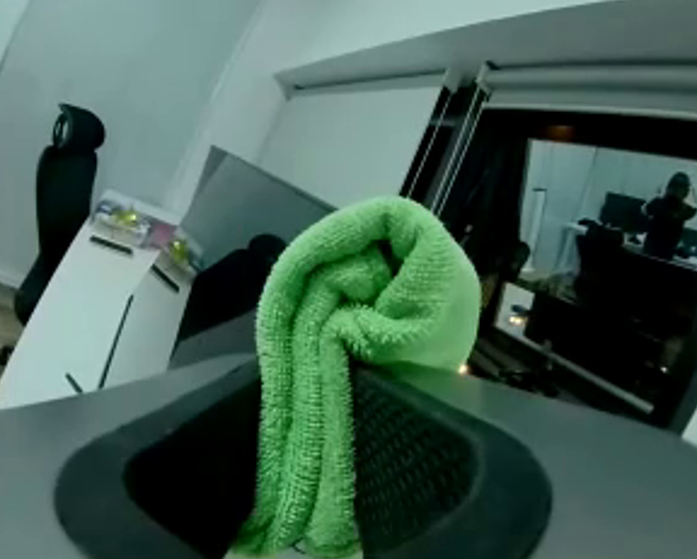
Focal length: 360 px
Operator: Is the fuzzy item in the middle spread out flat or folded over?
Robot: Folded over
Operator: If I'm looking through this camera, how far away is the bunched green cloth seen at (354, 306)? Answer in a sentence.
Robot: From where the picture was taken, the bunched green cloth seen at (354, 306) is about 0.099 m away.
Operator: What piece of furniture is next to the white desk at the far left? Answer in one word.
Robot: Chair
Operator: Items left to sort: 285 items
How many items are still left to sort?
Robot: 285 items
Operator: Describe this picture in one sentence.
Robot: A fuzzy green cloth is held up by a dark gripper in an office-like room with white desks, black chairs and a dark window.
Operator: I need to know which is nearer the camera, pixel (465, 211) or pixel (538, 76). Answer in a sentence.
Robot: Between pixel (538, 76) and pixel (465, 211), the nearer to the camera turns out to be pixel (538, 76).
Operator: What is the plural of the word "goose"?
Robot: Geese
